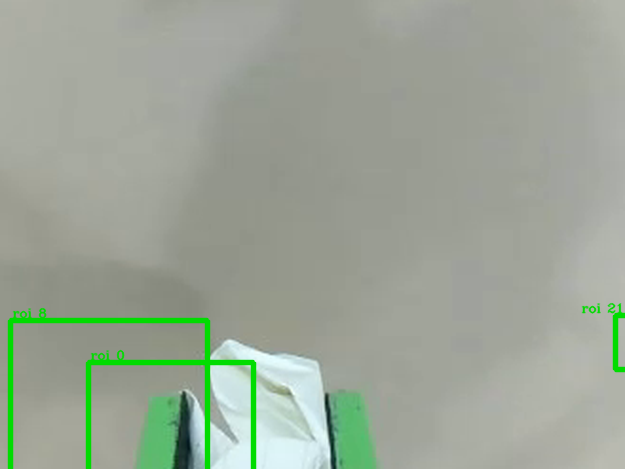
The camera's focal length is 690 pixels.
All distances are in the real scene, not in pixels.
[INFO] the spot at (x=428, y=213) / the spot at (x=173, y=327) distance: 7.6 cm.
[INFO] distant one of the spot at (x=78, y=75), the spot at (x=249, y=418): The spot at (x=78, y=75).
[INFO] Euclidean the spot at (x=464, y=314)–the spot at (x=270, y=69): 8.6 cm.
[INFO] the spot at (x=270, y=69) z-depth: 16.5 cm.
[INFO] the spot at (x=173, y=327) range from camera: 18.9 cm.
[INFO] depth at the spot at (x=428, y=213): 17.9 cm.
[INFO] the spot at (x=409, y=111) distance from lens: 16.9 cm.
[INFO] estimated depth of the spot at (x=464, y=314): 19.0 cm.
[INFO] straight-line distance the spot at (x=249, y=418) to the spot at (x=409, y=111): 8.4 cm.
